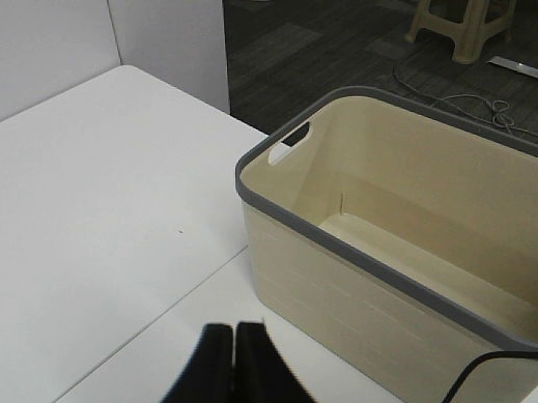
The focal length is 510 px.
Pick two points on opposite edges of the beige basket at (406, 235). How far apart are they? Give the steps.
Real size ≈ 30.6 cm
Edge pixels: (361, 370), (449, 115)
Size in pixels = √((449 - 361)² + (370 - 115)²) = 270 px
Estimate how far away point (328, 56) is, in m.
2.685
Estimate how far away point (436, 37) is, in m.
2.738
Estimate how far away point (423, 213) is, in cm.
67.7
